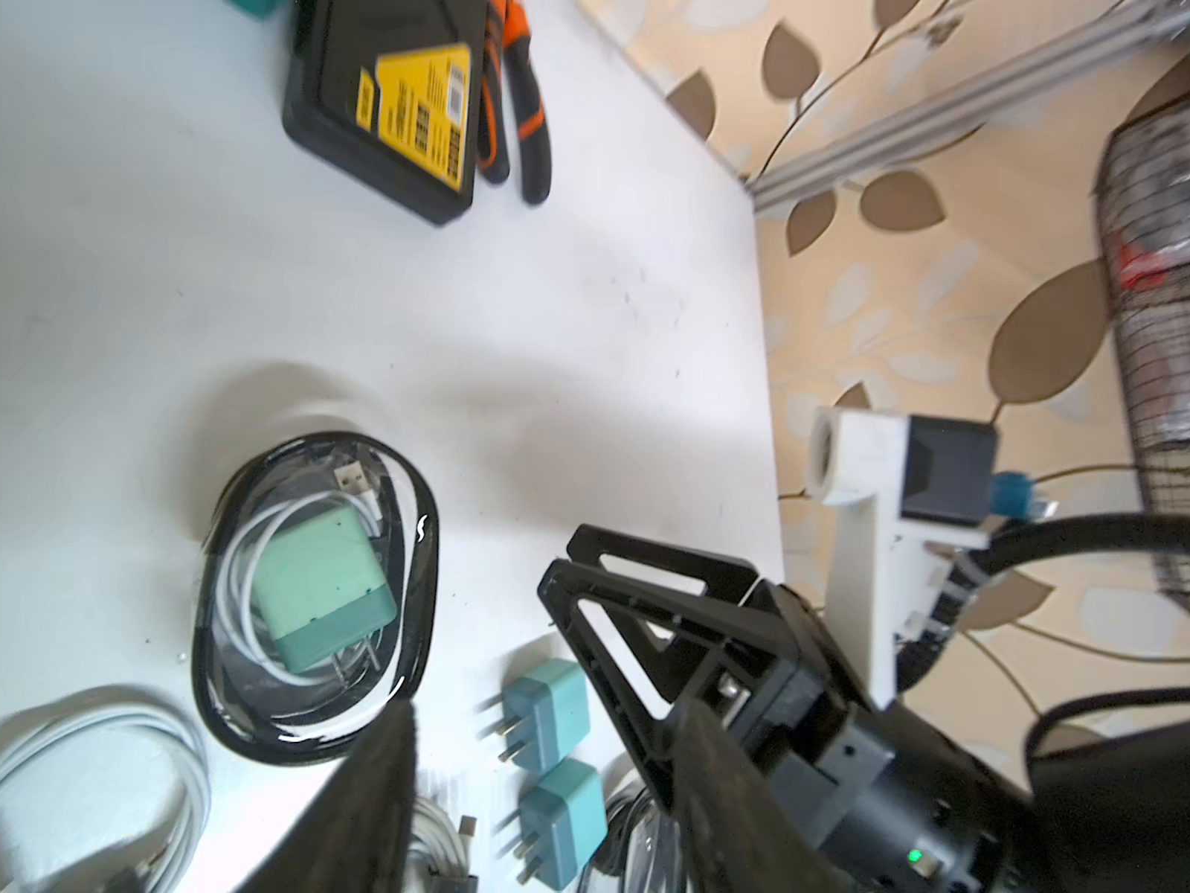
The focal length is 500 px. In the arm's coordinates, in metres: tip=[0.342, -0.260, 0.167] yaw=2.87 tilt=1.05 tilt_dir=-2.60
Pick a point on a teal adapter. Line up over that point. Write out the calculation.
Teal adapter: pixel (318, 595)
Where the gripper would land: (284, 655)
Error right in the image ≈ 0.008 m
Error up in the image ≈ 0.018 m
Image right, in the arm's axes = (cos(yaw), sin(yaw)) = (cos(2.87), sin(2.87)) = (-0.963, 0.268)
Image up, in the arm's axes = (-sin(yaw), cos(yaw)) = (-0.268, -0.963)
Move = error right · image right + error up · image up = 0.008 · (-0.963, 0.268) + 0.018 · (-0.268, -0.963) = (-0.013, -0.015) m
New position = tip + move = (0.342, -0.260) + (-0.013, -0.015) = (0.329, -0.275) m
Distance to move = √((-0.013)² + (-0.015)²) = 0.01985 m
Lined up to begin with (within 0.02 m)? 0.01985 < 0.02, so yes
